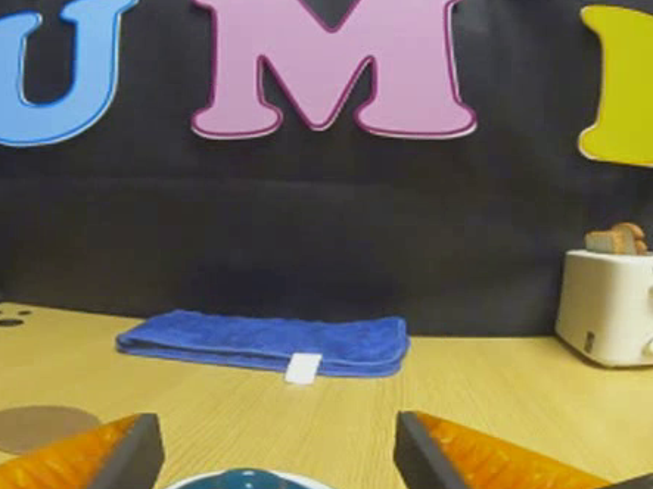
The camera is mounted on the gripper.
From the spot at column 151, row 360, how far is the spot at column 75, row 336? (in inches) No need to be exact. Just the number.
6
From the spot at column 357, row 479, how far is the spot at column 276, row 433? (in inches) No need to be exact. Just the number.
4
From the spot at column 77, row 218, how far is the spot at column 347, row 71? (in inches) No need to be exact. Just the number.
18
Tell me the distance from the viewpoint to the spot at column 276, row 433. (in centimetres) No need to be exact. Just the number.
34
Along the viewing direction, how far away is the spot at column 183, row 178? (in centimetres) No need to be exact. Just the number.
61
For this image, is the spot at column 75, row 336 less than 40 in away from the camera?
Yes
